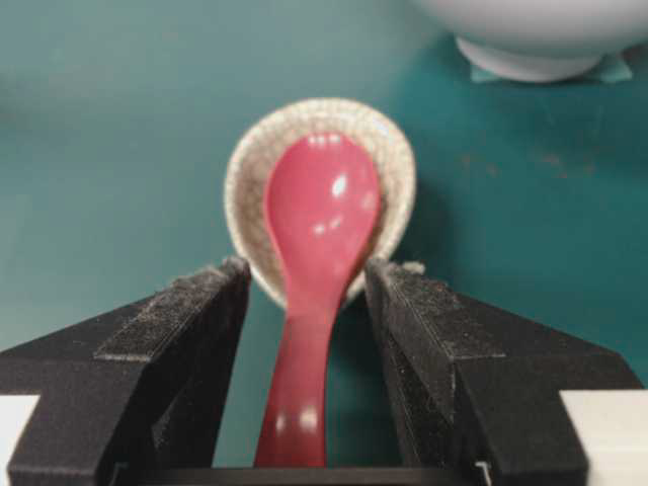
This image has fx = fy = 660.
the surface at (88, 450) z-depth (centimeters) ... 7.6
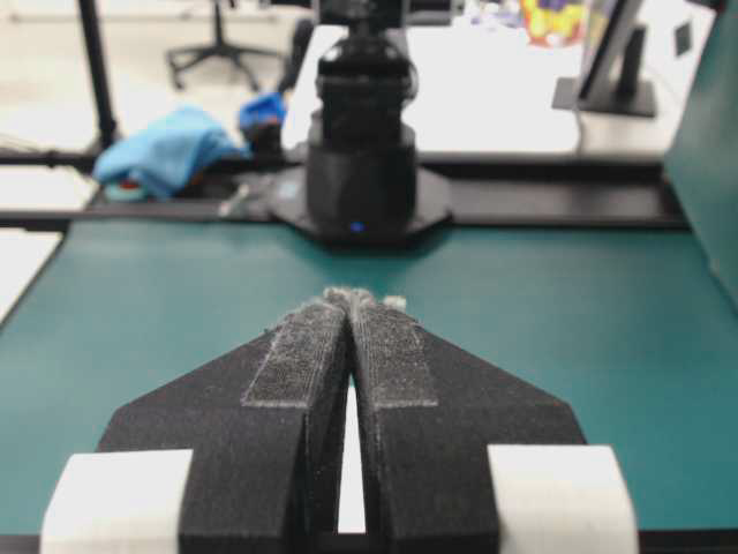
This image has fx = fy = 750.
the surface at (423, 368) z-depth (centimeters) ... 10.2
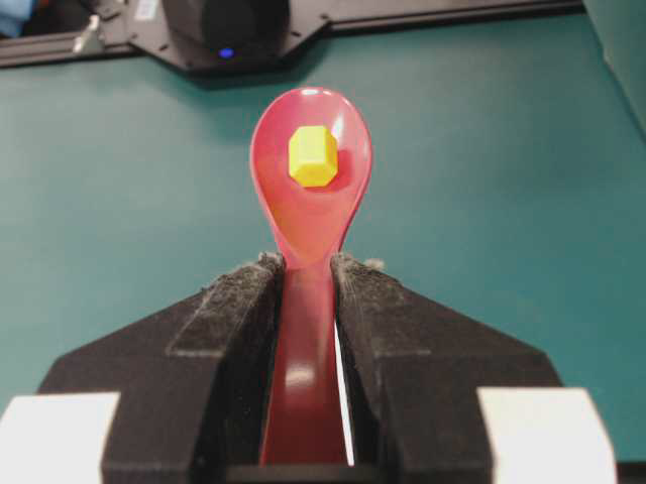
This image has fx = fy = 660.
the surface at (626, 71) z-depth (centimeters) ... 60.4
